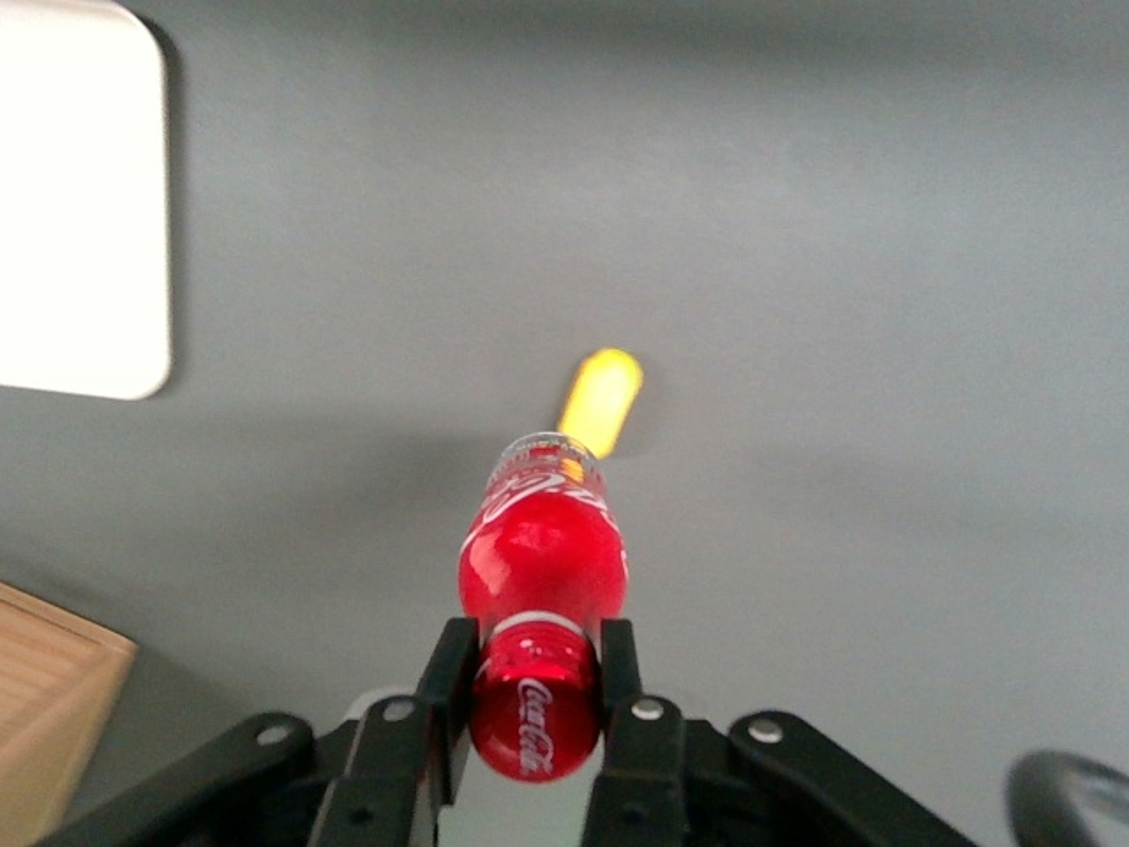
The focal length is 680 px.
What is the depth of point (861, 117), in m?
0.471
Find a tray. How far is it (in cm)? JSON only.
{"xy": [78, 196], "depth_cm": 47.3}
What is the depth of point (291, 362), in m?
0.506
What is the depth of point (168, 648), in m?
0.561
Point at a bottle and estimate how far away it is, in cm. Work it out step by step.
Pixel: (542, 549)
Endpoints: (463, 607), (621, 607)
Size in the image = 621 - 463 = 158 px
True size ~ 4.0 cm
Depth = focal length * true size / size in the image = 680 * 4.0 / 158 = 17.2 cm
